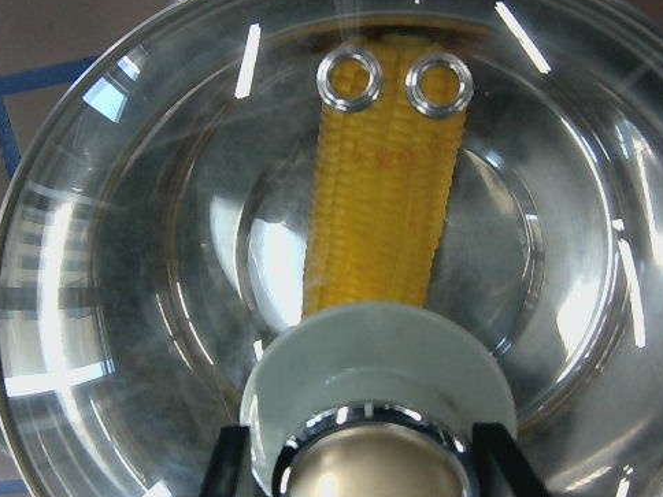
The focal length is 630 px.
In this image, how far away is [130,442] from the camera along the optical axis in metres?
0.231

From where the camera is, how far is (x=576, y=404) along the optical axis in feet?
0.832

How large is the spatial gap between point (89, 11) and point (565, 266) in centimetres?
24.8

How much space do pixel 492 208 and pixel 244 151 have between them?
0.107 m

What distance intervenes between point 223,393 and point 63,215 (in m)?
0.103

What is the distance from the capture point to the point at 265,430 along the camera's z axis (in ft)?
0.483

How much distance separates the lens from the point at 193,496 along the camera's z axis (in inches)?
9.26

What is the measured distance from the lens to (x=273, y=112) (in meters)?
0.225

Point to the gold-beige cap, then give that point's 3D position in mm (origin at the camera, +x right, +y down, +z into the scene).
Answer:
(380, 489), at (10, 49, 131)

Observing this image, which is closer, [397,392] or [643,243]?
[397,392]

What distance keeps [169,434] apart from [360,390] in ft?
0.421

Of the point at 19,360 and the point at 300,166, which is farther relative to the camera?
the point at 300,166

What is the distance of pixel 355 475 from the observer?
0.430 ft

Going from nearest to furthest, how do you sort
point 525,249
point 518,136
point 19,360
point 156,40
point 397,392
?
point 397,392, point 156,40, point 19,360, point 518,136, point 525,249

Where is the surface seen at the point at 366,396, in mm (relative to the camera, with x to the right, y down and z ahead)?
(7, 31, 136)

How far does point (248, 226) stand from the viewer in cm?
26.3

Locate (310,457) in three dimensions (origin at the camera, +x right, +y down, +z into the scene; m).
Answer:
(-0.004, 0.043, 0.132)

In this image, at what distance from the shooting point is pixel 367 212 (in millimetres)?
227
